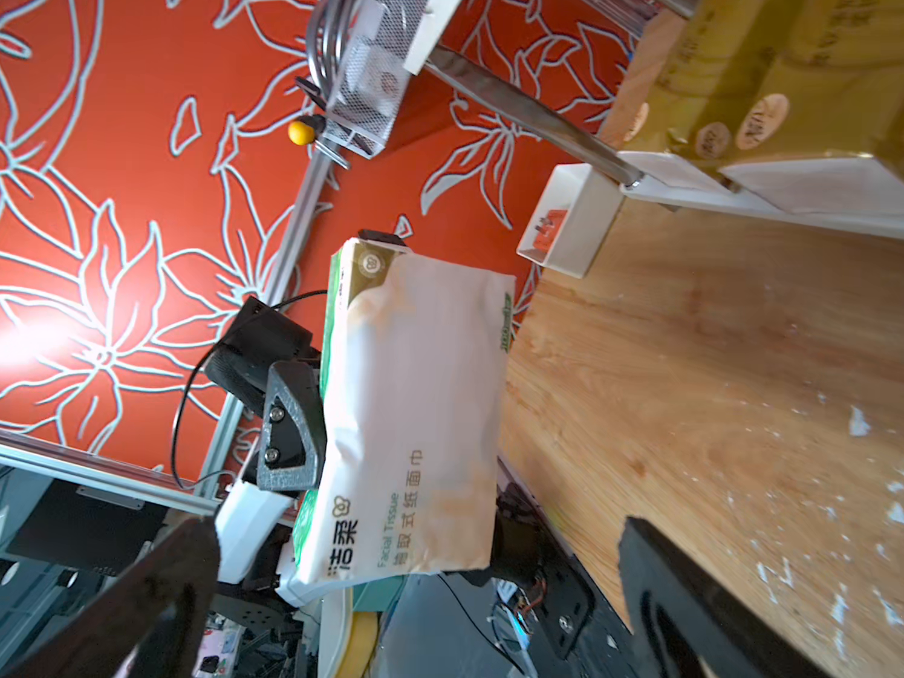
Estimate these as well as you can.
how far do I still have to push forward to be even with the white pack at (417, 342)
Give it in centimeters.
Approximately 10.0 cm.
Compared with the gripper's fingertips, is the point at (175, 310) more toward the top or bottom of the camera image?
The point at (175, 310) is closer to the top edge than the gripper's fingertips.
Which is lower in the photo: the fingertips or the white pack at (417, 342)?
In the photo, the fingertips appear lower than the white pack at (417, 342).
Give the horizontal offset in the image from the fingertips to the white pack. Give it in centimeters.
It's 0.4 cm left.
